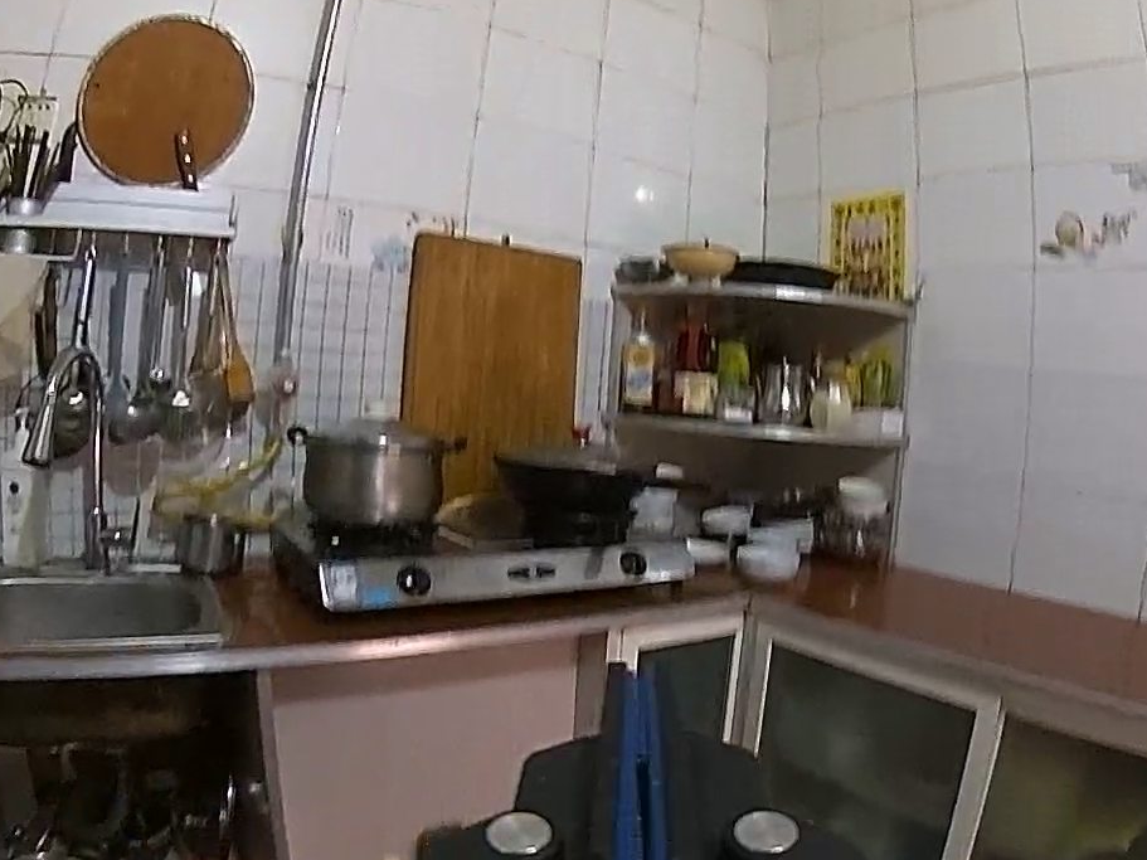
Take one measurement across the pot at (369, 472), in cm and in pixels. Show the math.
True span ≈ 17.2 cm
Edge pixels: (377, 419), (377, 525)
Span in pixels = 525 - 419 = 106 px
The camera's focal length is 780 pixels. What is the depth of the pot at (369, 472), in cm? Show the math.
Depth = focal length · true span / span in pixels = 780 · 17.2 / 106 = 126.6 cm
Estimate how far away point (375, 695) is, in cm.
108.8
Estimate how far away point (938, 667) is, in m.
1.152
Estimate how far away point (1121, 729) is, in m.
0.895
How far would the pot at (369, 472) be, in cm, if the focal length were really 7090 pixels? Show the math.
Depth = focal length · true span / span in pixels = 7090 · 17.2 / 106 = 1150.5 cm
